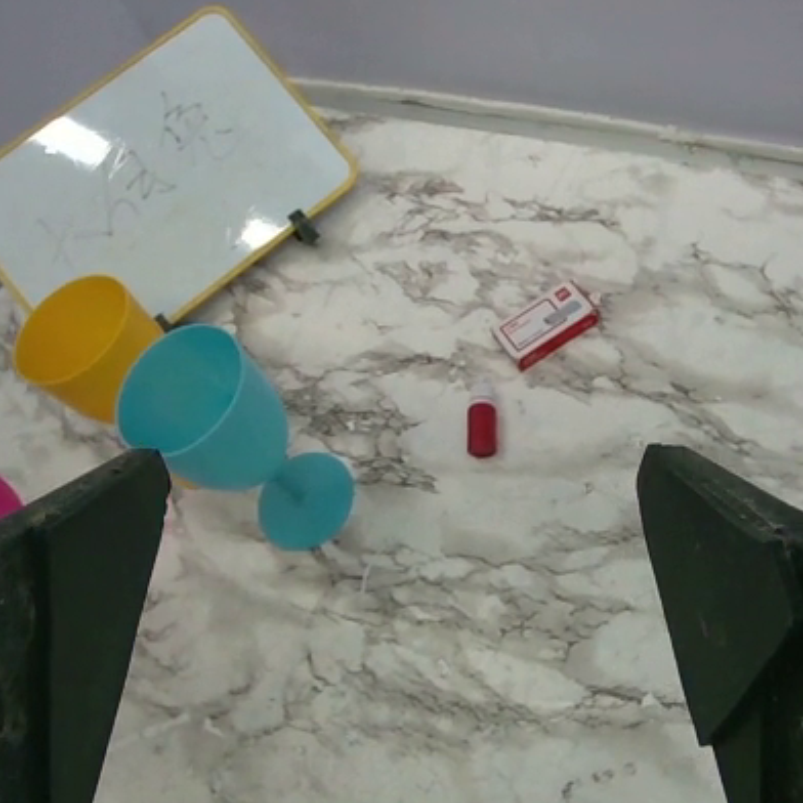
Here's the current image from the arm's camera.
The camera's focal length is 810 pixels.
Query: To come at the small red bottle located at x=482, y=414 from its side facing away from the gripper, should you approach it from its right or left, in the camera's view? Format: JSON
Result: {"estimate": "right"}
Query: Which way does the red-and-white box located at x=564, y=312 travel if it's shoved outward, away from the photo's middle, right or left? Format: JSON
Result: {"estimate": "right"}
